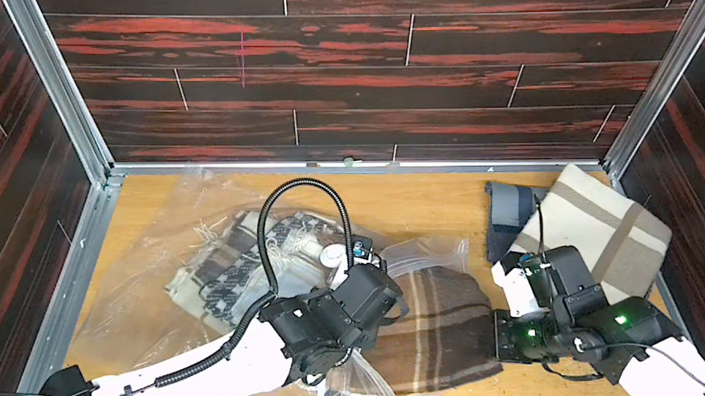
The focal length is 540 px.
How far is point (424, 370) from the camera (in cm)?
79.6
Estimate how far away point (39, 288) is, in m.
1.021
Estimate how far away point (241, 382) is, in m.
0.509
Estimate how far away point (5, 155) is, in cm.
91.0
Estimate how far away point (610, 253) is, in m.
0.998
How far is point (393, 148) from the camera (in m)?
1.227
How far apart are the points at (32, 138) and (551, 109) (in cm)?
103.7
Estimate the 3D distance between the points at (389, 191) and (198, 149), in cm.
44.3
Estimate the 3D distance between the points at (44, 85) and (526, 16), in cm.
91.1
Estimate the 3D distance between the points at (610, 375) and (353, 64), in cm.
71.0
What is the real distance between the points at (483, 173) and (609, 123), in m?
0.283
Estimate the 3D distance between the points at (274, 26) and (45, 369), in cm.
73.7
